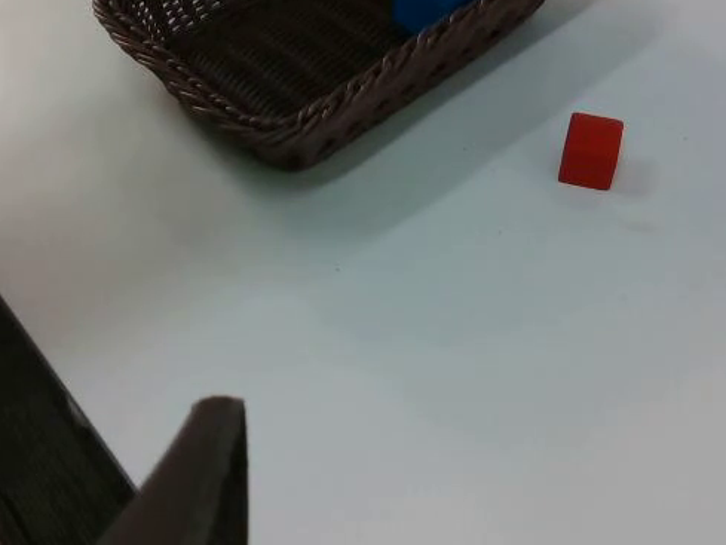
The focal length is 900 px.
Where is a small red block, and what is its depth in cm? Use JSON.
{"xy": [593, 140], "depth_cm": 50.0}
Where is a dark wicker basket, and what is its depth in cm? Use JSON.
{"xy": [257, 14], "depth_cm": 62.6}
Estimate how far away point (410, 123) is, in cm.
56.0
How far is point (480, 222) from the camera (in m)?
0.505
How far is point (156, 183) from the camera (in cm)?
54.3
